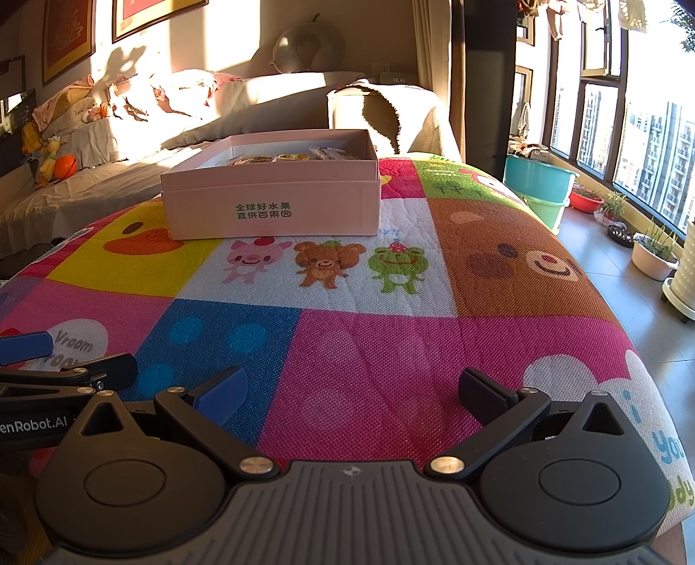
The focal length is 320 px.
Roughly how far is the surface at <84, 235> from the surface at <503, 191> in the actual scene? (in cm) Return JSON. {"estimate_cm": 55.4}
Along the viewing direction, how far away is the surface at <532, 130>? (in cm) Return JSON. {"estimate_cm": 296.5}
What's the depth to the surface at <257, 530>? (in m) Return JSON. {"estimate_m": 0.036}
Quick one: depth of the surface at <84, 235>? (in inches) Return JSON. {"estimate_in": 11.6}
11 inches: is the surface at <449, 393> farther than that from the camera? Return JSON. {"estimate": false}
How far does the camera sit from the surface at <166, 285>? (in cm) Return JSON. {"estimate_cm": 22.1}
